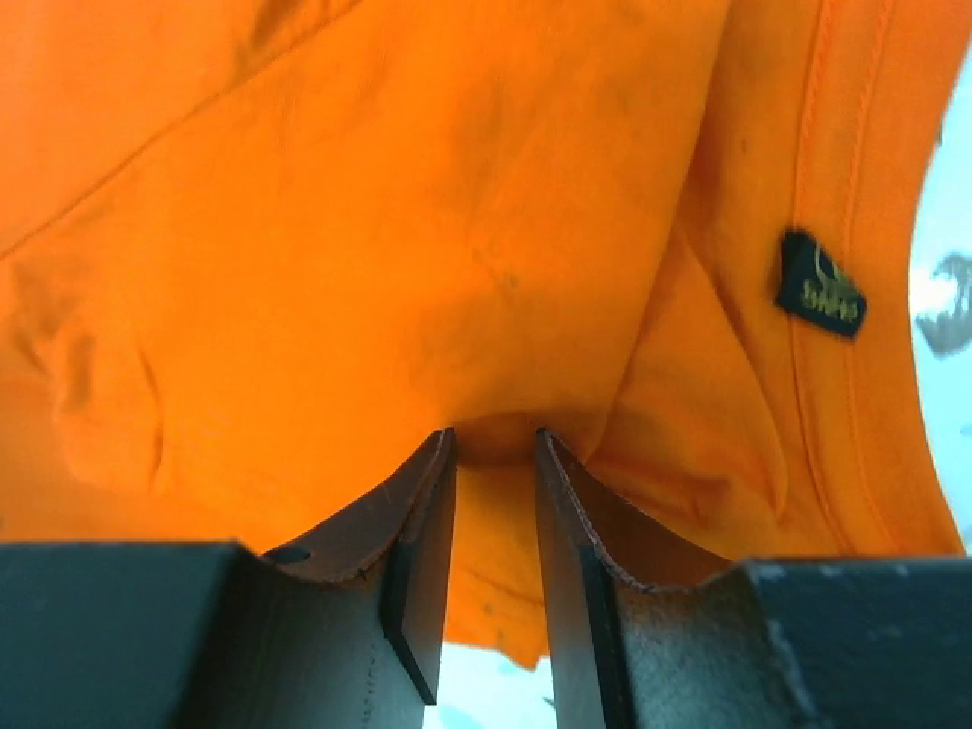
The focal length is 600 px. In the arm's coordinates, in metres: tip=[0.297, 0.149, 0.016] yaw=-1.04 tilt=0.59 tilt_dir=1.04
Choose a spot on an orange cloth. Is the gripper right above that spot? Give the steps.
Orange cloth: at (312, 234)
Going straight down, the gripper lands at: (493, 444)
Gap right in the image ~ -0.043 m
Gap up in the image ~ 0.051 m
Image right, in the arm's axes = (cos(yaw), sin(yaw)) = (cos(-1.04), sin(-1.04)) = (0.506, -0.862)
Image up, in the arm's axes = (-sin(yaw), cos(yaw)) = (0.862, 0.506)
Move = gap right * image right + gap up * image up = -0.043 * (0.506, -0.862) + 0.051 * (0.862, 0.506) = (0.022, 0.063) m
Target = tip + move = (0.297, 0.149) + (0.022, 0.063) = (0.319, 0.212) m
Length of the move = sqrt(0.022**2 + 0.063**2) = 0.067 m
Lined up (within 0.02 m)? 0.067 >= 0.02, so no
